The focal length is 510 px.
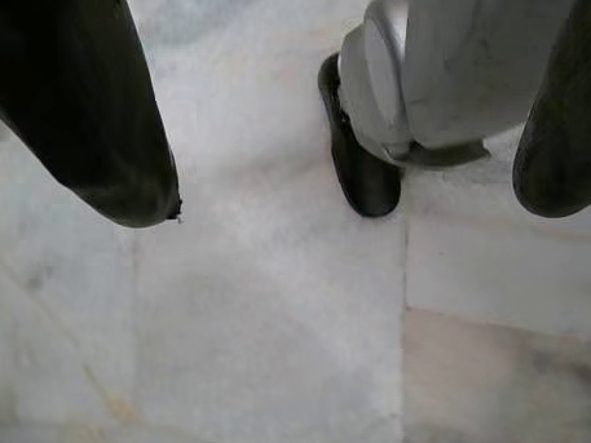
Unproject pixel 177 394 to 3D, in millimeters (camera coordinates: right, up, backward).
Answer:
(-144, -213, -626)

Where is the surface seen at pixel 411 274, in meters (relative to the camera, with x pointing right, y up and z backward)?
(0.142, -0.064, -0.617)

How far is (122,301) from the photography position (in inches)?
24.96

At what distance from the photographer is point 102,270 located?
637 mm

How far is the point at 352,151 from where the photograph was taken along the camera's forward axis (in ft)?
1.910

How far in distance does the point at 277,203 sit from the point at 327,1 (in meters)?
0.251

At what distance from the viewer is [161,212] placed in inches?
3.79

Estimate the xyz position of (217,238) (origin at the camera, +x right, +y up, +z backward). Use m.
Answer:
(-0.093, -0.021, -0.630)

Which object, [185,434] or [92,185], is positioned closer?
[92,185]

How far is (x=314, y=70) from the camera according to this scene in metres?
0.632

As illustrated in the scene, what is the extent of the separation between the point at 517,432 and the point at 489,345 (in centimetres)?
11.5

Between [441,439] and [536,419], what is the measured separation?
0.120m

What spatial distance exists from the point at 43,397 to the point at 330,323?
0.365 m

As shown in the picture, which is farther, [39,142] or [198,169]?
[198,169]

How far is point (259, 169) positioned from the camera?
2.069 feet

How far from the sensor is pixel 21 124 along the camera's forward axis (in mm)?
68

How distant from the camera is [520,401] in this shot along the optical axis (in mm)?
608

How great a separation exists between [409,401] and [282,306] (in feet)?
0.636

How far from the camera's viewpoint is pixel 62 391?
633 millimetres

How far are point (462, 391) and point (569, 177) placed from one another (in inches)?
23.33
